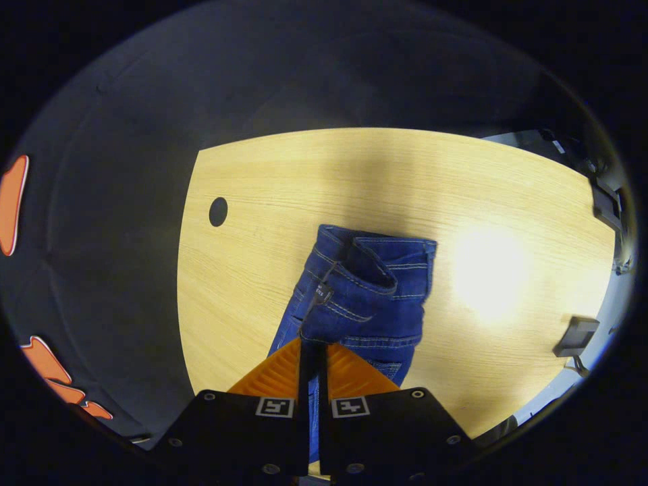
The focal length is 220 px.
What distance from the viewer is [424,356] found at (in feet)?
0.616

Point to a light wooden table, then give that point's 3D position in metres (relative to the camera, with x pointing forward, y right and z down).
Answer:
[482,202], at (0.175, 0.164, -0.047)

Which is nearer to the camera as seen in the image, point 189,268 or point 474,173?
point 474,173

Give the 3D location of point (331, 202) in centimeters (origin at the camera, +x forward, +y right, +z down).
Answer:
(25.1, 0.9, -5.4)

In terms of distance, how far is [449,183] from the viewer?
19.1 centimetres

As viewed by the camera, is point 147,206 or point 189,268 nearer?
point 147,206

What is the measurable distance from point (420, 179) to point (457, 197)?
4.6 centimetres

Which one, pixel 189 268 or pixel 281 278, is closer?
pixel 281 278

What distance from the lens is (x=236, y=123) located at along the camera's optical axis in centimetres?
40.1

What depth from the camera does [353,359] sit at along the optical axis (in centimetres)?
11.0

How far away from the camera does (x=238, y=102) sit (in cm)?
35.9

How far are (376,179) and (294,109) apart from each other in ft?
1.325

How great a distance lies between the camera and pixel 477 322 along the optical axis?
0.166 meters

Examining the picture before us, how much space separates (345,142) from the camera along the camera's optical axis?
0.245 metres

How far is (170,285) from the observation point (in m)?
0.405

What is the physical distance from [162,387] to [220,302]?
0.434 meters

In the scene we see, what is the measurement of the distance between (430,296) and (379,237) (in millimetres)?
88

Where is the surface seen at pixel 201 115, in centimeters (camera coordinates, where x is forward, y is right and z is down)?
(32.8, -25.2, -31.2)
